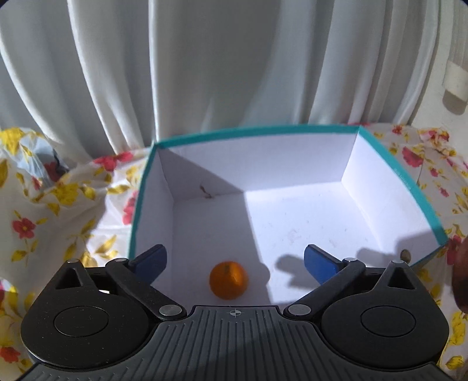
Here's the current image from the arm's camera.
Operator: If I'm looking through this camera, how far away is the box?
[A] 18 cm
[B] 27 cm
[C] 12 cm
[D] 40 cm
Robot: B
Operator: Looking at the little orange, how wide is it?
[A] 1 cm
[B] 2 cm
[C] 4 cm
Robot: C
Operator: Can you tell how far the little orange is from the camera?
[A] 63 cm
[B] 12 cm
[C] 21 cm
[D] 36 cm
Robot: C
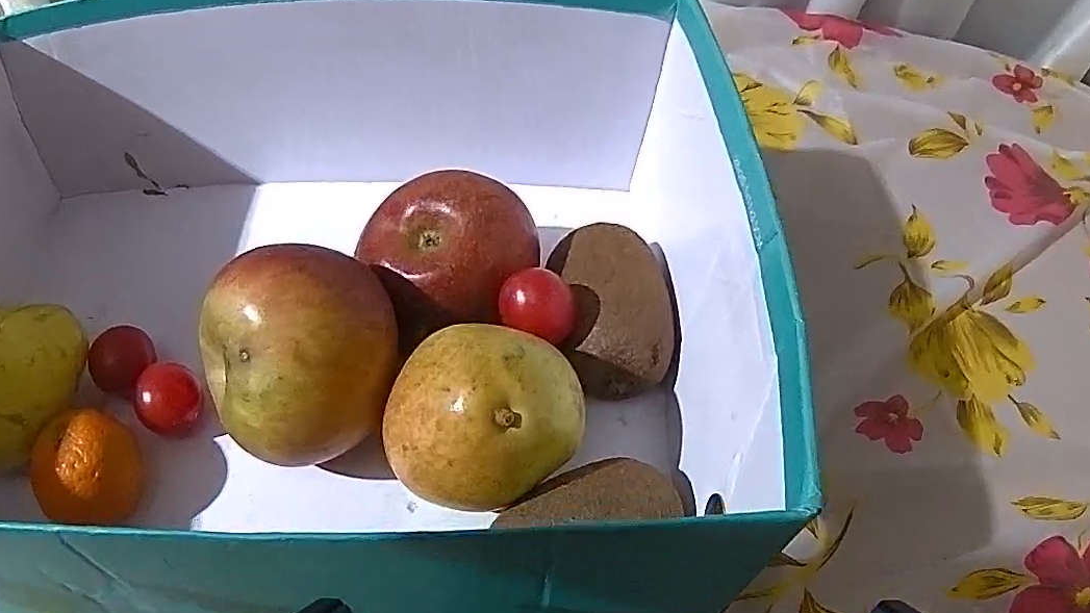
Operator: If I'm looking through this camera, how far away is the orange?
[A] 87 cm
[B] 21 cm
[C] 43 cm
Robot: B
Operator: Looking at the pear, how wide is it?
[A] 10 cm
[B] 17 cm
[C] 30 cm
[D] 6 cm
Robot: D
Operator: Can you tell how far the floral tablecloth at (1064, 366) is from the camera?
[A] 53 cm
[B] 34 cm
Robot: B
